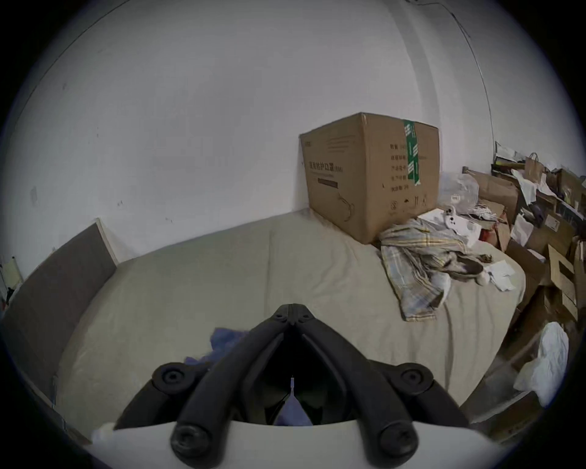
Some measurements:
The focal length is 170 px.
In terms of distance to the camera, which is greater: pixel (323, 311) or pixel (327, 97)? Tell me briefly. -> Looking at pixel (323, 311) and pixel (327, 97), the one further back is pixel (327, 97).
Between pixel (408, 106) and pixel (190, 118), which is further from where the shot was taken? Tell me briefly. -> From the camera's viewpoint, the farther of pixel (190, 118) and pixel (408, 106) is pixel (408, 106).
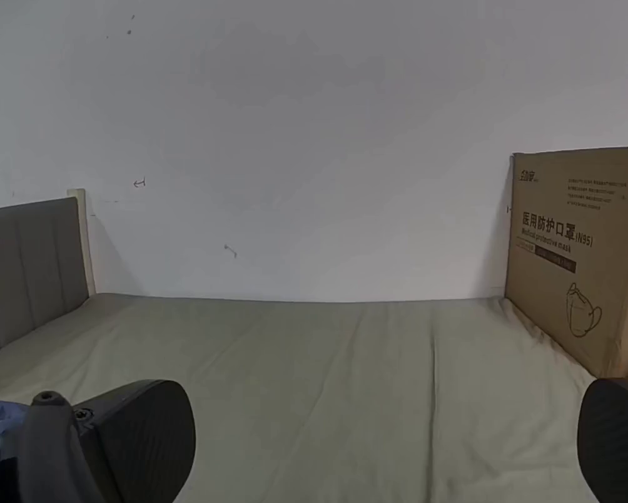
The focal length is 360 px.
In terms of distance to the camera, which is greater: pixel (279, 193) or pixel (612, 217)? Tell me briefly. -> Looking at pixel (279, 193) and pixel (612, 217), the one further back is pixel (279, 193).
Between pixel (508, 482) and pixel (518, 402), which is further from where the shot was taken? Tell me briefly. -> From the camera's viewpoint, the farther of pixel (518, 402) and pixel (508, 482) is pixel (518, 402).
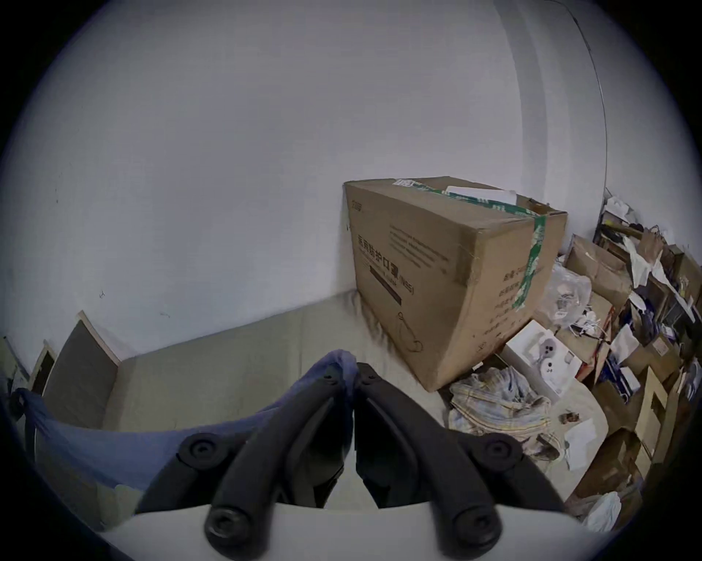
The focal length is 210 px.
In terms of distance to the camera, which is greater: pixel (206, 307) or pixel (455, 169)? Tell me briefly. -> Looking at pixel (206, 307) and pixel (455, 169), the one further back is pixel (455, 169).
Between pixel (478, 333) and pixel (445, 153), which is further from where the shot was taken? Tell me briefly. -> From the camera's viewpoint, the farther of pixel (445, 153) and pixel (478, 333) is pixel (445, 153).
